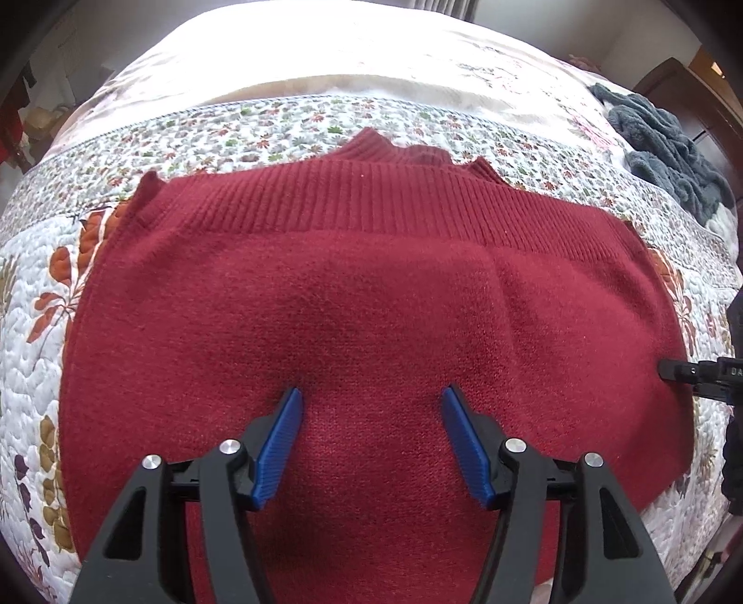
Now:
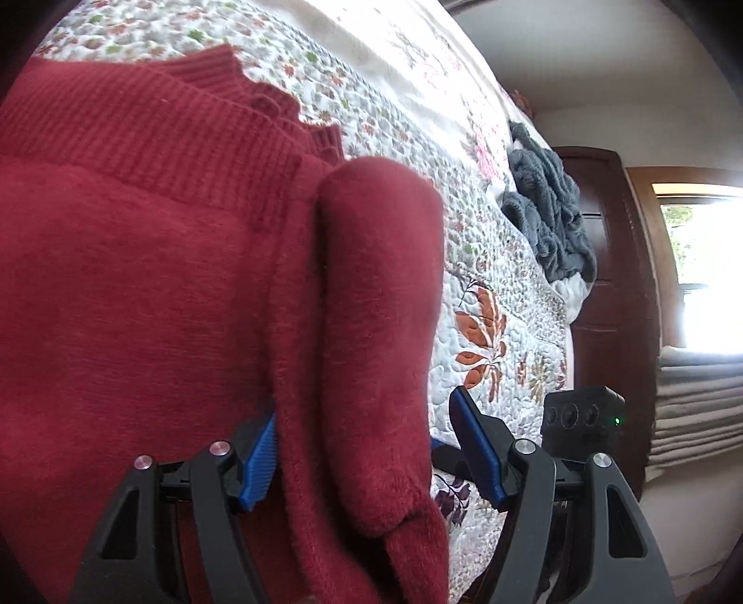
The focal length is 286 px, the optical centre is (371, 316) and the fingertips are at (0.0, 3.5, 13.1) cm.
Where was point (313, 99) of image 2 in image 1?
[450, 145]
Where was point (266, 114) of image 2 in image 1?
[436, 166]
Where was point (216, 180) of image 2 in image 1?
[436, 219]
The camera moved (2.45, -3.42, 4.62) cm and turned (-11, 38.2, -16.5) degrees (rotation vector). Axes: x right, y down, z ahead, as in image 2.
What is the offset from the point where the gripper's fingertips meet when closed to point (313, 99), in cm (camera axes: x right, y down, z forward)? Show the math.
Match in image 1: (450, 145)
Lens distortion: too large to triangulate
Depth: about 17.9 cm
Right of the camera: about -4.7 cm
Down from the camera: about -17.6 cm
From the fingertips = (right, down, depth) - fingertips = (-4.7, -17.6, 17.9) - (0.0, 3.5, 13.1) = (-4.7, -21.1, 4.8) cm
Between the fingers? no
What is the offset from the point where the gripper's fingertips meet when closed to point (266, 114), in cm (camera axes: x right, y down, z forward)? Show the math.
Match in image 1: (436, 166)
Lens distortion: too large to triangulate
Depth: about 13.1 cm
Right of the camera: about -6.3 cm
Down from the camera: about -12.1 cm
From the fingertips = (right, down, depth) - fingertips = (-6.3, -12.1, 13.1) - (0.0, 3.5, 13.1) = (-6.3, -15.6, 0.0) cm
Between the fingers? no
